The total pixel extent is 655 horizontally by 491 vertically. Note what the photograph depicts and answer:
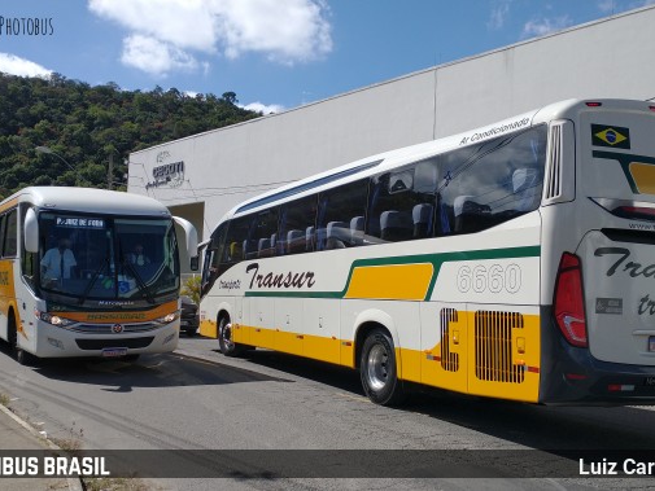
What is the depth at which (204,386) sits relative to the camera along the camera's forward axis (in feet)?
36.7

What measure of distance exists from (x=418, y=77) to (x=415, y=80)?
0.16 m

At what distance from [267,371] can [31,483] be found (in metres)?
8.06

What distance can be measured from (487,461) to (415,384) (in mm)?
2575

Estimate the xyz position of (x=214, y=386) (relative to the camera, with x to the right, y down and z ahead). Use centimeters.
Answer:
(-183, 229, 1120)

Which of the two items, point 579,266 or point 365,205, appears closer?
point 579,266

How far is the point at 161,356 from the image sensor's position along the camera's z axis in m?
15.2

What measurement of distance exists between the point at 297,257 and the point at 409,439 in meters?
5.29

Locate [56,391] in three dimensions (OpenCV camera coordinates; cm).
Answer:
(-416, 225, 1060)

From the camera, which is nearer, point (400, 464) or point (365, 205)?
point (400, 464)

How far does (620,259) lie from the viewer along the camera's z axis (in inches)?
268

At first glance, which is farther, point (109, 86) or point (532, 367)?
point (109, 86)

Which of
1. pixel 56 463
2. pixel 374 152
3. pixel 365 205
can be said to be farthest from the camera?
pixel 374 152

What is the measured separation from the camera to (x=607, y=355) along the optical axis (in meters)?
6.69

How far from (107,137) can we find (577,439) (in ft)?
162

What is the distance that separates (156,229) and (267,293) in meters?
2.51

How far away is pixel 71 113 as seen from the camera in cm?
5671

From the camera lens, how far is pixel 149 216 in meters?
12.8

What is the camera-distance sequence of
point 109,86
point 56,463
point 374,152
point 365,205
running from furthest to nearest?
point 109,86 → point 374,152 → point 365,205 → point 56,463

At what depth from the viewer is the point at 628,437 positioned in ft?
27.8

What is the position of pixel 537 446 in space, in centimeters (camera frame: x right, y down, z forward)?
(234, 224, 769)

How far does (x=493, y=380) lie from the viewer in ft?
24.2

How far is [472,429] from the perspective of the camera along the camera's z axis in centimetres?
851
